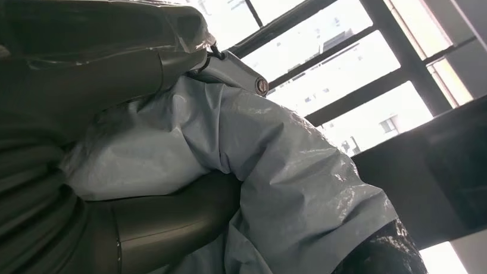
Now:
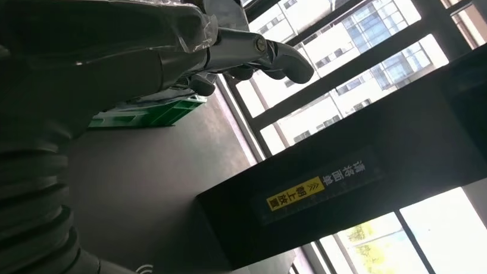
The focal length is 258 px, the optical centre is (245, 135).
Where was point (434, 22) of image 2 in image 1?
[412, 71]
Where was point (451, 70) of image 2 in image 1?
[428, 130]
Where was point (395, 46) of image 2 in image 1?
[378, 89]
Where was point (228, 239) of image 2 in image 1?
out of view
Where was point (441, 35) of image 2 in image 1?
[418, 82]
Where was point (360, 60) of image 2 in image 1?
[347, 99]
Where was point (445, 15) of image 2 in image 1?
[421, 65]
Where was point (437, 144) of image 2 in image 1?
[417, 200]
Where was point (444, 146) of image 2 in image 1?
[423, 202]
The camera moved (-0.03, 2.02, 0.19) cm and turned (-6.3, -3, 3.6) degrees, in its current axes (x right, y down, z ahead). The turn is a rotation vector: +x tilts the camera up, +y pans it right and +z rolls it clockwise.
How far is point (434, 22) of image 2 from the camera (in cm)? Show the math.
In image 1: (412, 71)
Lens distortion: small
With the camera's turn undone = (412, 71) rotated by (6.3, 3, -3.6) degrees = (433, 25)
Disparity in y = 25 − 22 = 3 px, too small to triangulate
Depth ≈ 233.8 cm
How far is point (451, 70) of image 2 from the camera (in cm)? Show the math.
In image 1: (428, 130)
Lens distortion: small
With the camera's turn undone = (428, 130) rotated by (6.3, 3, -3.6) degrees = (450, 88)
Disparity in y = 88 − 70 = 18 px
Pixels from centre = 88 − 135 = -47 px
Depth = (focal length × move down − pixels from centre × move ahead) / disparity = (258 × 2.02 − (-47) × 0.19) / 18 = (521.16 − (-8.93)) / 18 = 530.09 / 18 = 29.4 cm
